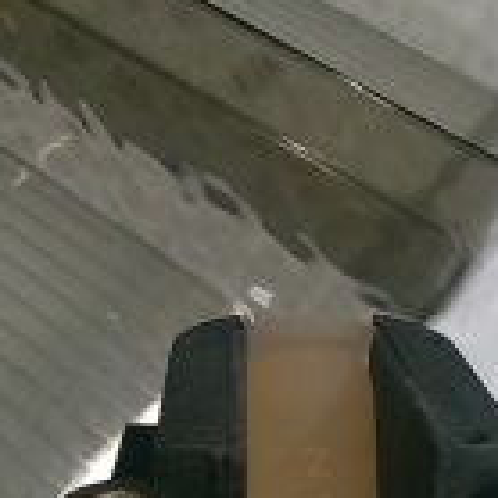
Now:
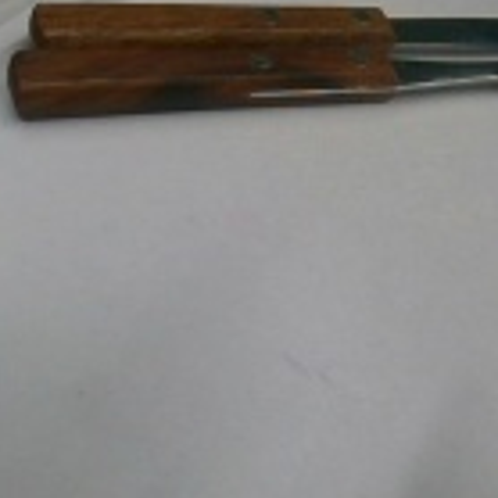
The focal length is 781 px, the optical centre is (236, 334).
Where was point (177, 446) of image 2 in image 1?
out of view
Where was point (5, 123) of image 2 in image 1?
out of view
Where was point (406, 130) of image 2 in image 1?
out of view
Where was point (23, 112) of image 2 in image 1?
out of view
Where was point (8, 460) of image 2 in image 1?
out of view
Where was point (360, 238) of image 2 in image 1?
out of view
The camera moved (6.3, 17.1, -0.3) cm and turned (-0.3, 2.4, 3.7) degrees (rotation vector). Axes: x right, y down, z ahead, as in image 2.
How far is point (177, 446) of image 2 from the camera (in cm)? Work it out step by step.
Same point in image 1: out of view, so can't triangulate
Estimated depth ≈ 14.2 cm
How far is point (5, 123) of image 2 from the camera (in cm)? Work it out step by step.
Same point in image 1: out of view, so can't triangulate
Estimated depth ≈ 18.5 cm
